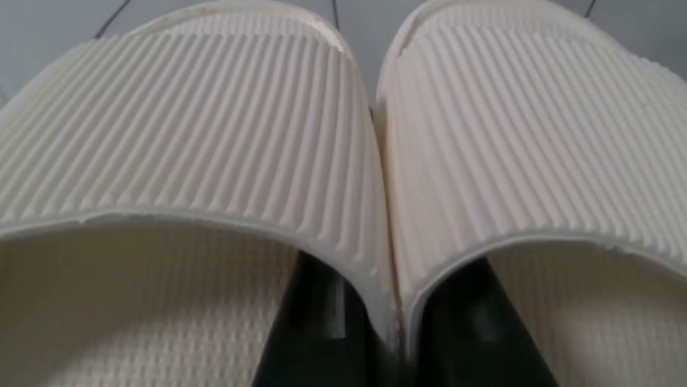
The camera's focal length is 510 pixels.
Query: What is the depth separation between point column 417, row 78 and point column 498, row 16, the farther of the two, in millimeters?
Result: around 32 mm
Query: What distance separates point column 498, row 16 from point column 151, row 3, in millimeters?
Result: around 949 mm
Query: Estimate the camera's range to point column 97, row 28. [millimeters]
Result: around 966 mm
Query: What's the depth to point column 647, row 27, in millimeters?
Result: around 249 mm
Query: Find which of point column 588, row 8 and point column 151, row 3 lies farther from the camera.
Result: point column 151, row 3
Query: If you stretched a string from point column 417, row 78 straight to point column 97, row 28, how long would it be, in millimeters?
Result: around 1007 mm
